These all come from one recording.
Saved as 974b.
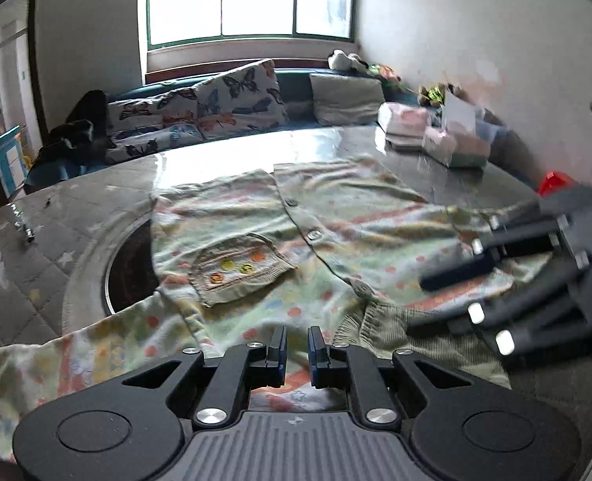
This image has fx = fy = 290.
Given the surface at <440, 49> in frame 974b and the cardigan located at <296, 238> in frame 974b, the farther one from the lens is the surface at <440, 49> in frame 974b.
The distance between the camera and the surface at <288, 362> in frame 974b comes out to 17 cm.
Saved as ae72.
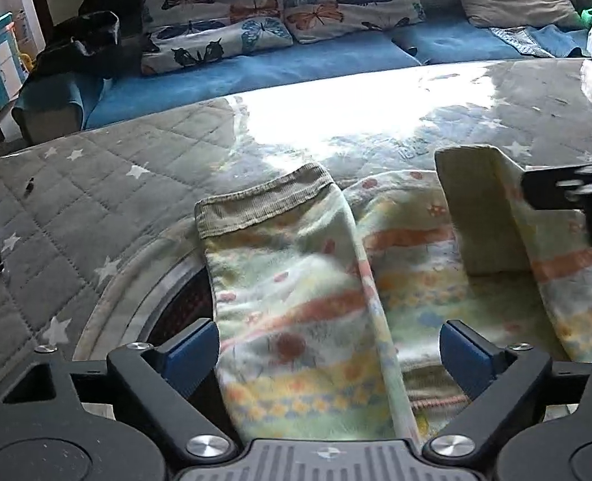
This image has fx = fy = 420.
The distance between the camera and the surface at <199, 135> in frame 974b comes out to 159 cm.
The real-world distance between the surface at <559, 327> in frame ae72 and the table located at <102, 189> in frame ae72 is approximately 37 cm.
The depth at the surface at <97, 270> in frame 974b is 25 cm.
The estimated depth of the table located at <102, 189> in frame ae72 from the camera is 35 cm.
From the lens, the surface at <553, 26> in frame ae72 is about 138 cm away.
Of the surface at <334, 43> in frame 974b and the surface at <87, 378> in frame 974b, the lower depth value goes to the surface at <87, 378> in frame 974b.
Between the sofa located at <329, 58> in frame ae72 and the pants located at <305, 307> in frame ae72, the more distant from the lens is the sofa.
